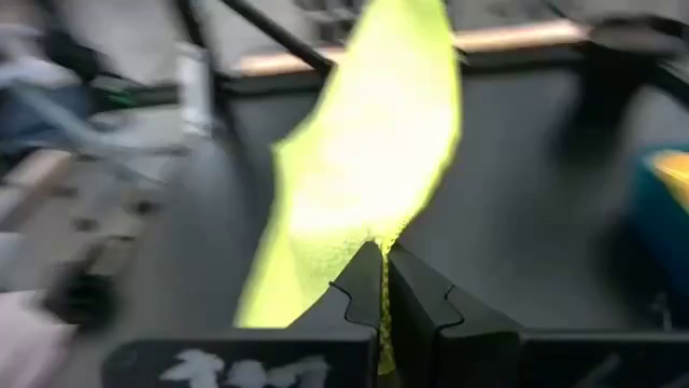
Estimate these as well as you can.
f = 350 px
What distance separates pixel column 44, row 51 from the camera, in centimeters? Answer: I'd estimate 59.8 centimeters.
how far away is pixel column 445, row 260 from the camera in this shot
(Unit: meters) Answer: Roughly 0.344 meters.
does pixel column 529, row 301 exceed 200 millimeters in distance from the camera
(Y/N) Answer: Y
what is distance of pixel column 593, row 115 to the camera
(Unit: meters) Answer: Approximately 0.479 meters.
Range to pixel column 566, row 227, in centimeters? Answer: The depth is 35.3 centimeters.
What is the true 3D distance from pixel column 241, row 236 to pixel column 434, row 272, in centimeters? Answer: Straight line: 35.0 centimeters.
